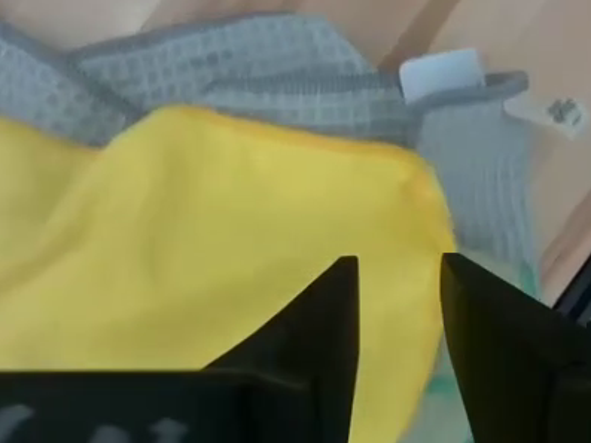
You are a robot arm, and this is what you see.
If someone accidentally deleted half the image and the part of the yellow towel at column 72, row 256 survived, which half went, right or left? right
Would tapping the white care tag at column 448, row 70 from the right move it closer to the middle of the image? yes
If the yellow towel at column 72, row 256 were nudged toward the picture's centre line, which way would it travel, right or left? right
